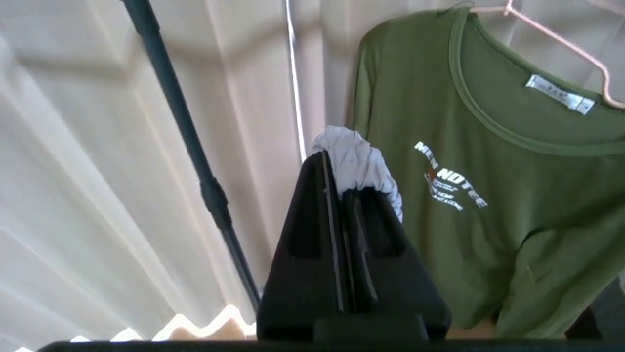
Next, the distance between pixel (151, 209) and pixel (219, 334). Measure in centimeters. Answer: Around 64.7 cm.
is pixel (461, 103) further away than 100 cm from cam Answer: nope
What's the depth to pixel (62, 36) in centimeters? Answer: Close to 44.7 cm.
In this picture, how far from the camera is pixel (219, 334) in centimeters? Answer: Looks like 112.3 cm.
